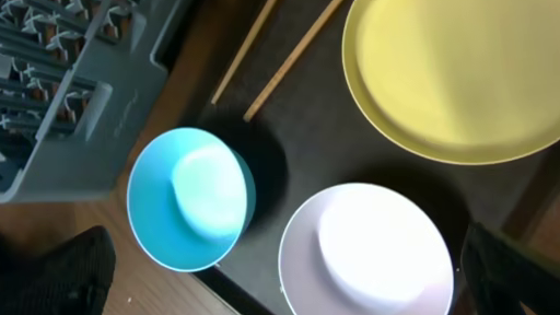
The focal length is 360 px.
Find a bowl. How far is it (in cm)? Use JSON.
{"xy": [190, 193], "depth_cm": 34.8}
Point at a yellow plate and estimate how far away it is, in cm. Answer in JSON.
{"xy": [482, 34], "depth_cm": 27.6}
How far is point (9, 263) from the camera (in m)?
0.424
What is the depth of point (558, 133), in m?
0.241
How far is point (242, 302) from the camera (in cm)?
32.2
